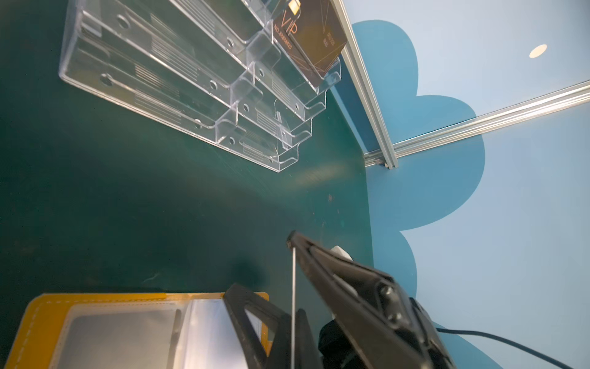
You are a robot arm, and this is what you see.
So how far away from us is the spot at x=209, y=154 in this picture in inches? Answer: 7.3 inches.
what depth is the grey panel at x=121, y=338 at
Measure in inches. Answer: 4.4 inches.
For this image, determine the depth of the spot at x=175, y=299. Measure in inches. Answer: 5.5 inches.
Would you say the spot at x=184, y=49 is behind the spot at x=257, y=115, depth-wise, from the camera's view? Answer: No.
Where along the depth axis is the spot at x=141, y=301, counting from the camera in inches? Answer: 4.9 inches.
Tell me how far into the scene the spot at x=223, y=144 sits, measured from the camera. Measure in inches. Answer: 7.7 inches.
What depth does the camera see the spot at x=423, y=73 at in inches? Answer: 19.5 inches.
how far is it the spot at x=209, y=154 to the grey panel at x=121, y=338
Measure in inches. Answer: 5.3 inches.
